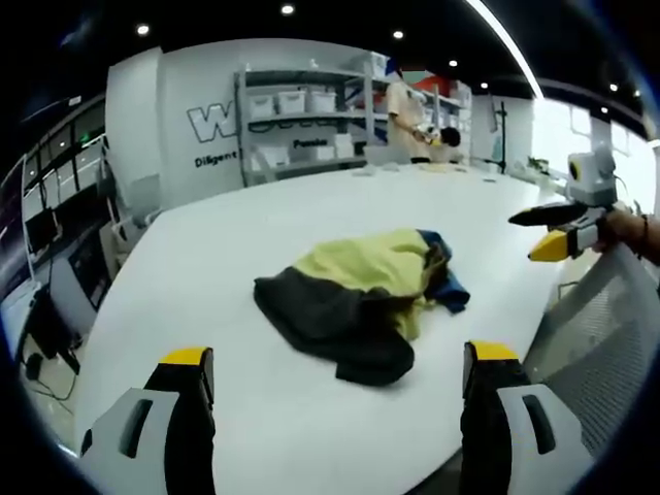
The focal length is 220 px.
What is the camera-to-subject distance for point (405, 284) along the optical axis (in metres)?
0.24

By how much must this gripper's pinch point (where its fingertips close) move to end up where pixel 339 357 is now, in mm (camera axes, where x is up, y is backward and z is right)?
(-62, -78, 8)

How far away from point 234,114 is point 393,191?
7.742ft

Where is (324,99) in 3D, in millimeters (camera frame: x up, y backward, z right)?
(1622, -2015, -111)

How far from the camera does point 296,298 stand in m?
0.26

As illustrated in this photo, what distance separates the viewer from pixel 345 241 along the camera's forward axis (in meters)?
0.31

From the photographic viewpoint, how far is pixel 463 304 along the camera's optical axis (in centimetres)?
24.9

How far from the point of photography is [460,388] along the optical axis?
15.5 cm

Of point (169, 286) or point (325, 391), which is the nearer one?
point (325, 391)

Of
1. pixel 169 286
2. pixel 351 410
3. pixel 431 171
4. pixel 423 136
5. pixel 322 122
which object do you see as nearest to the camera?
pixel 351 410

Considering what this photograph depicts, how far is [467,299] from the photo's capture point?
24.9cm

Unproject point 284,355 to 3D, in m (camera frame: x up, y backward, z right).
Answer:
(-0.118, -0.214, -0.055)

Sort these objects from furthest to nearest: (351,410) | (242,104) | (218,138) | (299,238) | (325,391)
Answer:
1. (218,138)
2. (242,104)
3. (299,238)
4. (325,391)
5. (351,410)

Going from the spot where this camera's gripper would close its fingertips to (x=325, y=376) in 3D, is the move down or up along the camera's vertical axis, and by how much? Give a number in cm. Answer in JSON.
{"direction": "down", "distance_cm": 7.9}

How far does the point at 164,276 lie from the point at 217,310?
0.20 metres

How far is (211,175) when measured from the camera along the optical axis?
222.0 cm

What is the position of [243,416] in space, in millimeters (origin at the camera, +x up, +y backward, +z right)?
(-158, -145, -84)

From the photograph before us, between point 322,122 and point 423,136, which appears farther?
point 322,122

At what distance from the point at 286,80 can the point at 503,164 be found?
8.576 feet

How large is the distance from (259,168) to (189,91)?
4.736ft

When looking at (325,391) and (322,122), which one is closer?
(325,391)

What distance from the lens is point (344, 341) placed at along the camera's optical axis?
0.21 meters

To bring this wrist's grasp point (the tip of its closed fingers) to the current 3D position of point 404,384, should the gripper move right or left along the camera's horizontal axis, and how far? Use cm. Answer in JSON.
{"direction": "right", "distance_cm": 7.1}

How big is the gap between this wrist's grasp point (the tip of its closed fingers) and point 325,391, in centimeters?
10.0

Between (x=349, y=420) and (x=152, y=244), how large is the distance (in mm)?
696

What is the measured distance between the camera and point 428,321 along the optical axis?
0.24 meters

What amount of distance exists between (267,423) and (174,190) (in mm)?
2723
